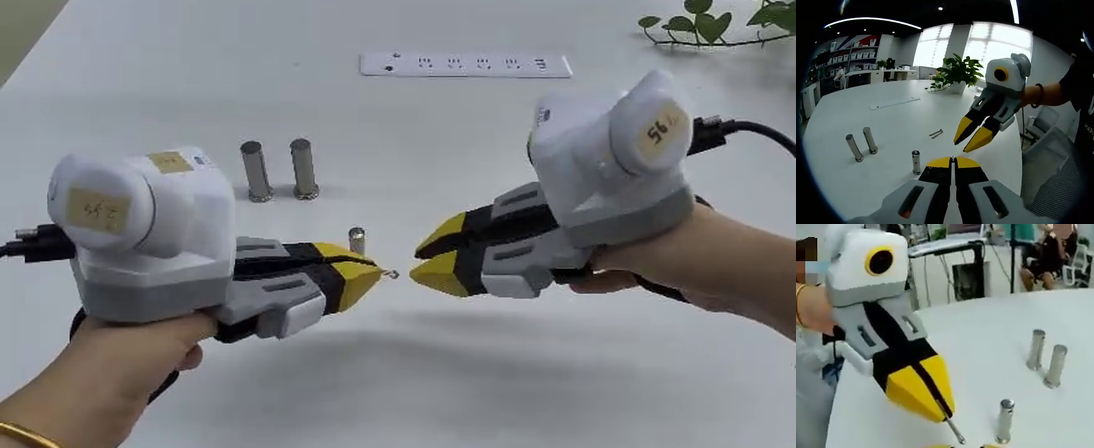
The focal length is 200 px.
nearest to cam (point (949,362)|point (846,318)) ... Point (846,318).
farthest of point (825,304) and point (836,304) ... Point (825,304).
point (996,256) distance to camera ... 1974 millimetres.
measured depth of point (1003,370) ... 298 millimetres.
